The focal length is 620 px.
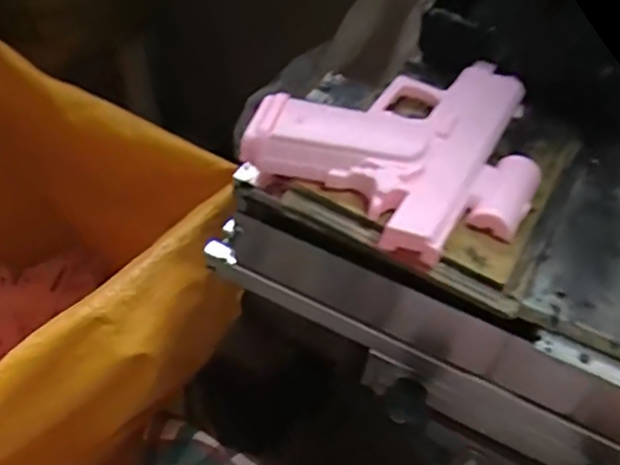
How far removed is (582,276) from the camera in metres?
0.283

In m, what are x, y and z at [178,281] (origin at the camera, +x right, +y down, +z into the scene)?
(-0.098, 0.036, 0.466)

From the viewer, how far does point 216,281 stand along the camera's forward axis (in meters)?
0.496

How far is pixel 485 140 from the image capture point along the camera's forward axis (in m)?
0.295

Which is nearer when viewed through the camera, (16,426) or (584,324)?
(584,324)

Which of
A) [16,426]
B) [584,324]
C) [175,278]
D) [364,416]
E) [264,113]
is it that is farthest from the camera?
[364,416]

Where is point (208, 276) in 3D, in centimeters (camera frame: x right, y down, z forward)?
(-7.9, 3.4, 48.3)

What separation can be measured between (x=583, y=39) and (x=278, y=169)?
0.594 ft

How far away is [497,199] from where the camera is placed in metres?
0.278

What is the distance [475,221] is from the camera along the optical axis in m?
0.276

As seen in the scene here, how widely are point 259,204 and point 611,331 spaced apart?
0.171 metres

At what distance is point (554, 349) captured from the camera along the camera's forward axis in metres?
0.267

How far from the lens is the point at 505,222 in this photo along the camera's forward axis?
0.892 feet

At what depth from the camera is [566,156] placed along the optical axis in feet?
1.047

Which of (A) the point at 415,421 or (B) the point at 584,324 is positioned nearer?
(B) the point at 584,324

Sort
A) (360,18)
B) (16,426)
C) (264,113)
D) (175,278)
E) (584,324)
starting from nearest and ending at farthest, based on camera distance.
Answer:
(584,324) < (264,113) < (16,426) < (175,278) < (360,18)

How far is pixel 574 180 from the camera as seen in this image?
1.063 ft

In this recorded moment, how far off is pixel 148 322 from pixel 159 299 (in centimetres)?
1.9

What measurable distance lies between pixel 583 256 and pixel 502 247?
48 mm

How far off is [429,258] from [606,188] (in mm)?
128

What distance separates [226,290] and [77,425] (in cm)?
15.0

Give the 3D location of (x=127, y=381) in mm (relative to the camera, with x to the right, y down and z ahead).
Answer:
(-130, 106, 443)

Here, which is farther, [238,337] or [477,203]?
[238,337]
